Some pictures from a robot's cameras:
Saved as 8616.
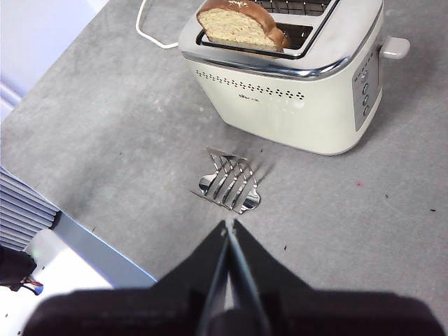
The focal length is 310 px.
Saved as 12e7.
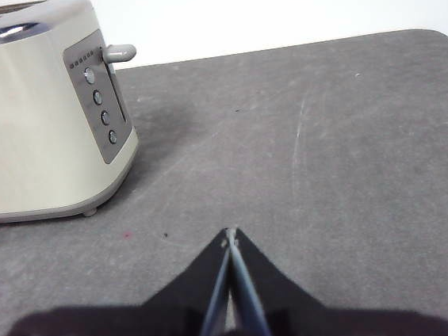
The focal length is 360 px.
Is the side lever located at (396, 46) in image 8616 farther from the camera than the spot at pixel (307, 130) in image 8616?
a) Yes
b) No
b
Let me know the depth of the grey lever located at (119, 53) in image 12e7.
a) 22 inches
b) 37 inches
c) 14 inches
c
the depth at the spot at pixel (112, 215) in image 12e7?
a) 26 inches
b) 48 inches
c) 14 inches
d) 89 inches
c
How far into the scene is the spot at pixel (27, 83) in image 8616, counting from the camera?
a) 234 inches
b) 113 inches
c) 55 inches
c
